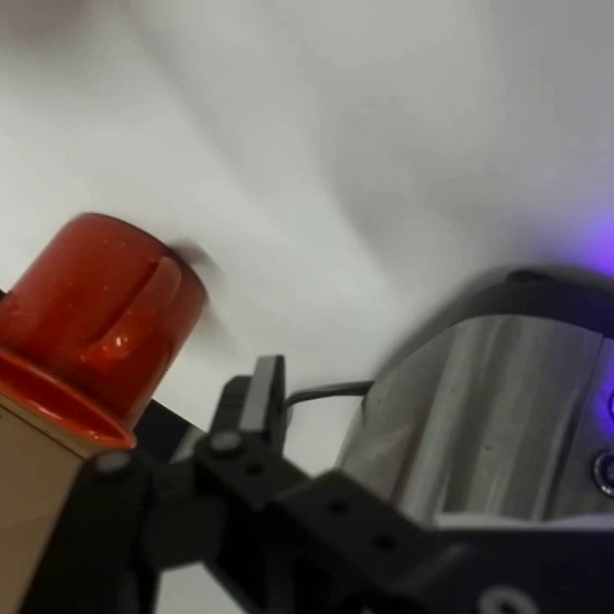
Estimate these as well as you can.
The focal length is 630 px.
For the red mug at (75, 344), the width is 75 millimeters.
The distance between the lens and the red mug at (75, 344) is 260 millimeters.
